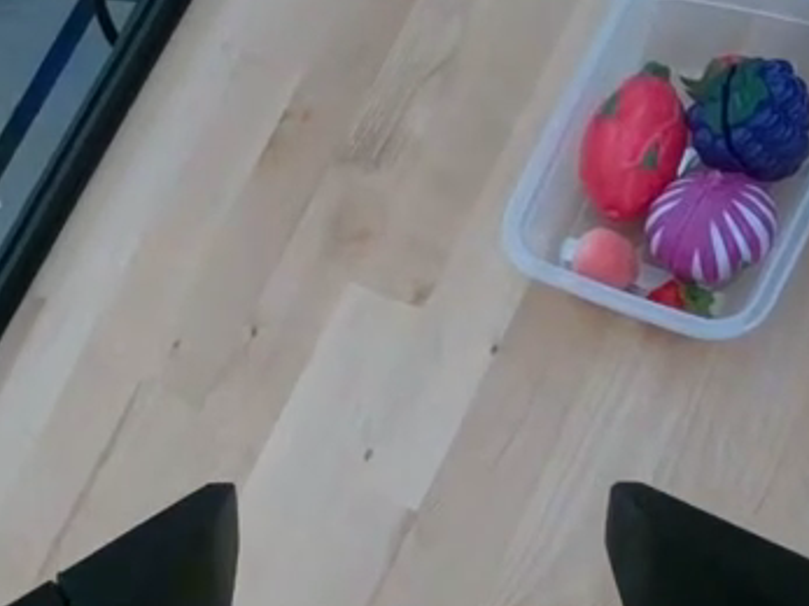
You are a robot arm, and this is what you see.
Can the hand, opened 0.1 metres, get around the red fruit @ (637, 138)?
yes
In this picture, how far from the camera is the red fruit @ (637, 138) in metres?
0.34
